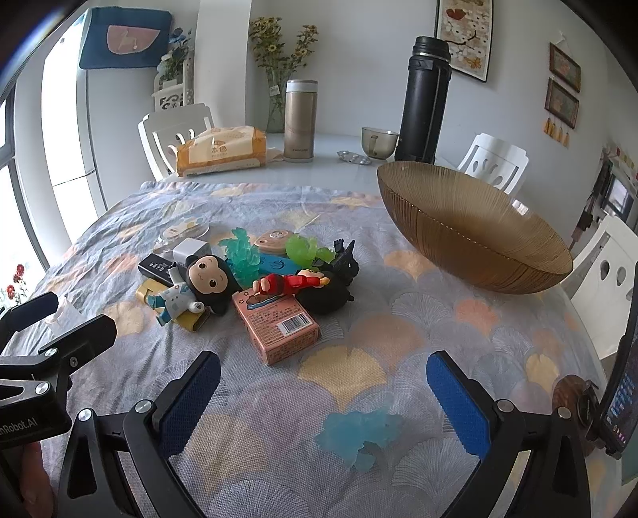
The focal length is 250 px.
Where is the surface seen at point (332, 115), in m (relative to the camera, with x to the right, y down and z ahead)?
(0.045, -0.701, 0.860)

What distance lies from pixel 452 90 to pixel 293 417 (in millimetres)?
1201

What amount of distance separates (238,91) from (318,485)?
1049 mm

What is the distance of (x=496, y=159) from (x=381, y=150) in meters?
0.440

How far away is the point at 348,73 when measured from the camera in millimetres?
717

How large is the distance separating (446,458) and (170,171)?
0.826m

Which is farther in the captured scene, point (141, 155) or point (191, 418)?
point (141, 155)

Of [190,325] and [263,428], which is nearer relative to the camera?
[263,428]

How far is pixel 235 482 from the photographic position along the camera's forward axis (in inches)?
3.70

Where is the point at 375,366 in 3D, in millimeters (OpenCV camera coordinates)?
(37, 57, 159)

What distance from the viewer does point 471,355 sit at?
0.165m

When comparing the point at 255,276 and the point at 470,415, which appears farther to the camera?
the point at 255,276

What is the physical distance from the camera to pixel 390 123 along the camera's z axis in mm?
849

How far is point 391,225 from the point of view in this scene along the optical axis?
303mm

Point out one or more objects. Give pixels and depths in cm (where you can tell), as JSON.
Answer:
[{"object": "pale blue crystal", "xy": [359, 434], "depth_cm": 11.8}, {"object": "big-headed doll", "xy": [203, 283], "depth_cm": 16.3}, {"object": "pink box", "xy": [278, 323], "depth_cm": 15.7}, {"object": "ribbed brown bowl", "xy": [474, 231], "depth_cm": 29.8}, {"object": "mounted phone", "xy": [622, 394]}]

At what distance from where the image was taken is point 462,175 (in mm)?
305

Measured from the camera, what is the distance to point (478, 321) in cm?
19.1

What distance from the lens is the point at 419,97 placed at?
0.436 metres
